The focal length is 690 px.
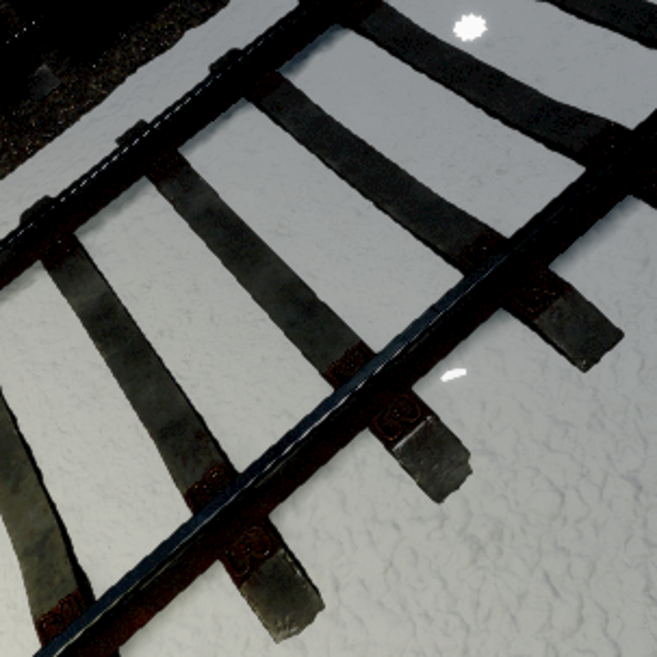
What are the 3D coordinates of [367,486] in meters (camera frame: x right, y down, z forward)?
(0.15, 0.61, 2.80)

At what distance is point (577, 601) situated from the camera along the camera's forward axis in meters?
2.48

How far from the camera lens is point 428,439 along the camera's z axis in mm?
2742

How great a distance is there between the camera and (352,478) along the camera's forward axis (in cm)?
281

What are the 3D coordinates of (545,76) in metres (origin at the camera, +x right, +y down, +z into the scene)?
(1.12, -1.31, 3.51)

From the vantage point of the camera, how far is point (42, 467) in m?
3.35

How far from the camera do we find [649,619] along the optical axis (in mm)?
2424

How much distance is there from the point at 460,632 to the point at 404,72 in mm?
2822

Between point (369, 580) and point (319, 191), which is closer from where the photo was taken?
point (369, 580)

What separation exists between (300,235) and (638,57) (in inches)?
74.6

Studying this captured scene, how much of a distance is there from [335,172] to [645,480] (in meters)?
2.04

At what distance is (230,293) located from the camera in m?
3.48

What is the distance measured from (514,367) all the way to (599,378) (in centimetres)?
31

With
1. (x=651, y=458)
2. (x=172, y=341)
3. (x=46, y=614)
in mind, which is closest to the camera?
(x=651, y=458)

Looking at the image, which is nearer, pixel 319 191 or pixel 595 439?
pixel 595 439

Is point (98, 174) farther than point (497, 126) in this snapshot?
Yes

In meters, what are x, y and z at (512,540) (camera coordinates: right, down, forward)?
(0.66, 0.75, 2.60)

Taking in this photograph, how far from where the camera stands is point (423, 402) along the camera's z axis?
2801 millimetres

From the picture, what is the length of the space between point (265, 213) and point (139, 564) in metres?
1.84

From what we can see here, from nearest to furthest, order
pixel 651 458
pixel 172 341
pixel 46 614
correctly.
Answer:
pixel 651 458, pixel 46 614, pixel 172 341

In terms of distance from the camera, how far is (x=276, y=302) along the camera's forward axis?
3.31 metres

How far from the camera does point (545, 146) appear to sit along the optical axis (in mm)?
3295

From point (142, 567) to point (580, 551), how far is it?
1582mm
